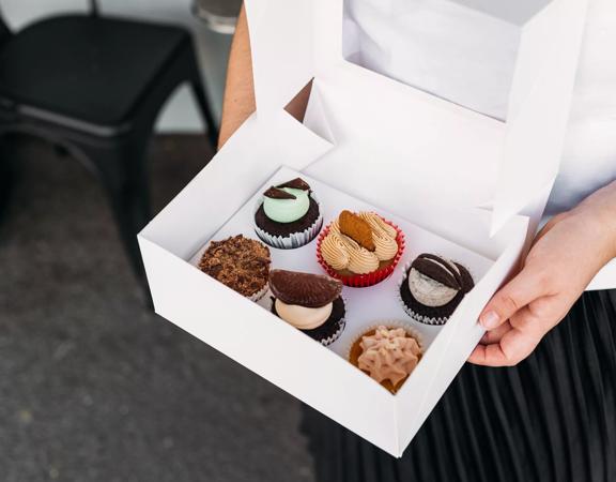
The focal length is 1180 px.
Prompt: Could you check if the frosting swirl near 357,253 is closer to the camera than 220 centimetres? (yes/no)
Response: Yes.

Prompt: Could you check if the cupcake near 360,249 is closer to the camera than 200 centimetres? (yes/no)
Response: Yes.

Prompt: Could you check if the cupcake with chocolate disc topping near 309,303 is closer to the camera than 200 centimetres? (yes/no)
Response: Yes.

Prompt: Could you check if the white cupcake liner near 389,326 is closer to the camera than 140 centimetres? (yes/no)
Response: Yes.

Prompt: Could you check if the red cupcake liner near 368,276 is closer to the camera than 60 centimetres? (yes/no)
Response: No.

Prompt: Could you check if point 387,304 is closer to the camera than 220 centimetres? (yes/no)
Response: Yes.

